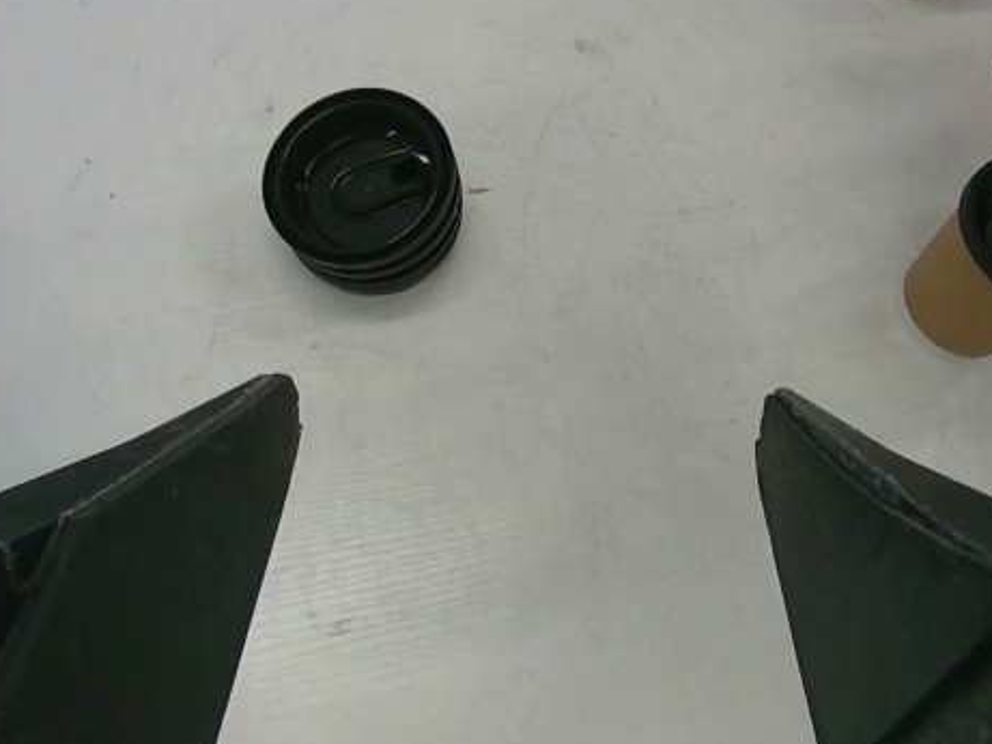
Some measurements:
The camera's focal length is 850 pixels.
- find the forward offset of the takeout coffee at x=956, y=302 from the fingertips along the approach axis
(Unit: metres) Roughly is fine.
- 0.19 m
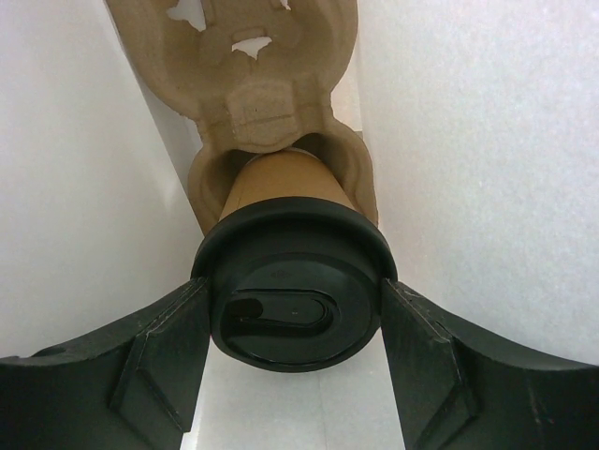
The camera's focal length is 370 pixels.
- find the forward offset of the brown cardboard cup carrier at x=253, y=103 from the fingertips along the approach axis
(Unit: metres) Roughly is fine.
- 0.09 m
